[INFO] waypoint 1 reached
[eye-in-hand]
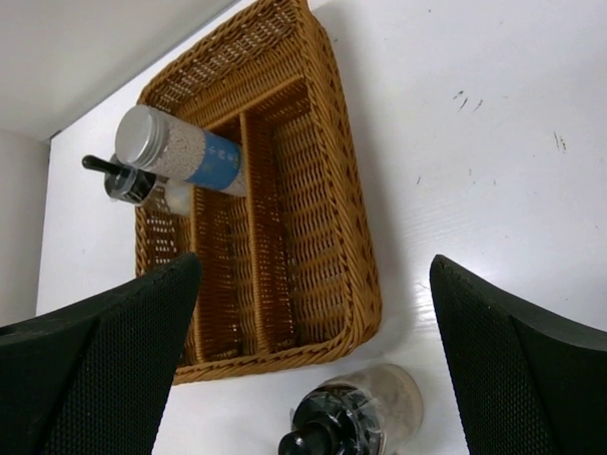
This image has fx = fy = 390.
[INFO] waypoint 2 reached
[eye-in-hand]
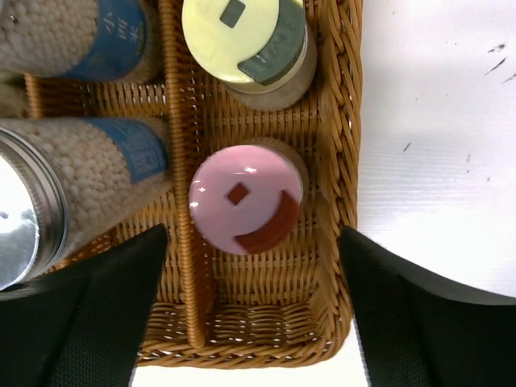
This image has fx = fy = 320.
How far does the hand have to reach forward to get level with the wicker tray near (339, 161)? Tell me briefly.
5.1 centimeters along the approach axis.
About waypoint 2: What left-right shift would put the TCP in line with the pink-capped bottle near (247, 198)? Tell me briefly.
Just about 0.2 centimeters to the left.
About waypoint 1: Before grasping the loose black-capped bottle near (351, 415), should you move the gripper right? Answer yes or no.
yes
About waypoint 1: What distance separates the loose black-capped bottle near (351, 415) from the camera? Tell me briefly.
Roughly 24.6 centimeters.
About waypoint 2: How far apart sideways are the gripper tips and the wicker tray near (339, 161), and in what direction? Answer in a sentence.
It comes to 4.8 centimeters to the right.
